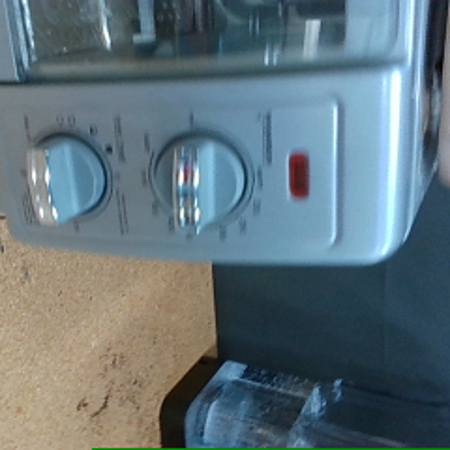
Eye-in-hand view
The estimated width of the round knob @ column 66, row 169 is 3.2 centimeters.
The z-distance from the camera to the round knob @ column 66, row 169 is 23.7 centimeters.
